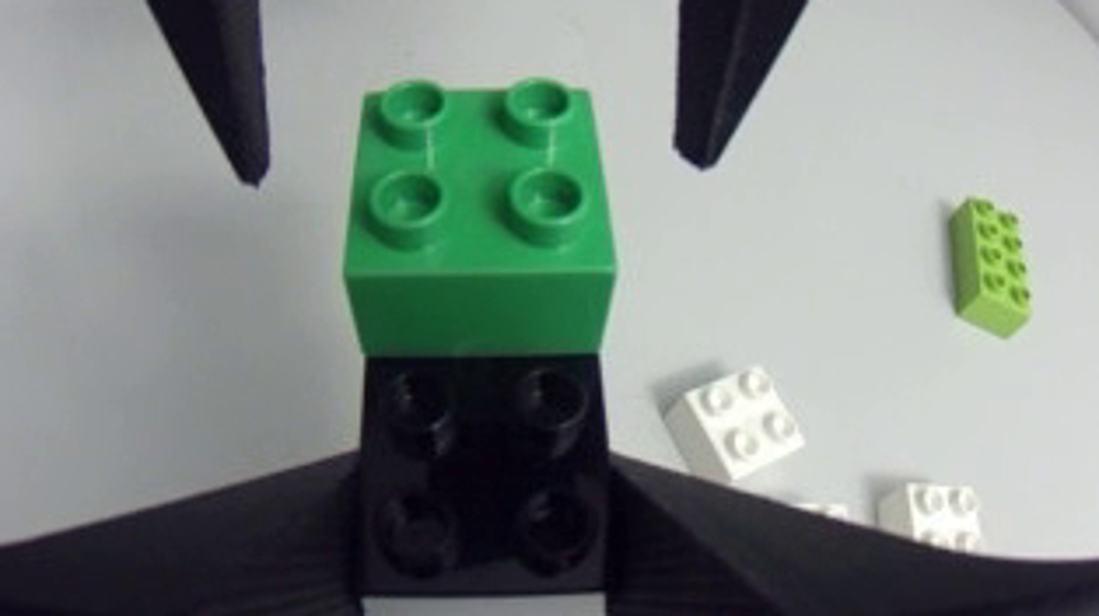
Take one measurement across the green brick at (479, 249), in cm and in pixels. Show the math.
True size ~ 3.4 cm
Endpoints: (479, 92), (479, 355)
Size in the image = 355 - 92 = 263 px
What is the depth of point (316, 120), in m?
0.301
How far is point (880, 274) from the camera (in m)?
0.313
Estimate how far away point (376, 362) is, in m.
0.100
